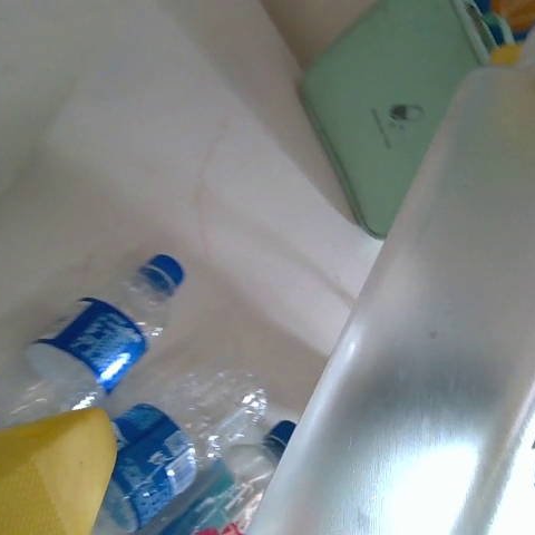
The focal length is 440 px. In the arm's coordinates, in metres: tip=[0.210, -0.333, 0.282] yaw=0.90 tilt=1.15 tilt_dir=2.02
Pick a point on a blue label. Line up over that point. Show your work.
Blue label: pixel (101, 337)
Going straight down, the gripper lands at: (26, 482)
Error right in the picture ≈ 0.006 m
Error up in the picture ≈ 0.078 m
Picture right, in the arm's axes = (cos(yaw), sin(yaw)) = (cos(0.90), sin(0.90)) = (0.622, 0.783)
Picture up, in the arm's axes = (-sin(yaw), cos(yaw)) = (-0.783, 0.622)
Move = error right × picture right + error up × picture up = 0.006 × (0.622, 0.783) + 0.078 × (-0.783, 0.622) = (-0.057, 0.053) m
New position = tip + move = (0.210, -0.333) + (-0.057, 0.053) = (0.153, -0.280) m
Distance to move = √((-0.057)² + 0.053²) = 0.078 m
Lined up to begin with (within 0.02 m)? 0.078 ≥ 0.02, so no
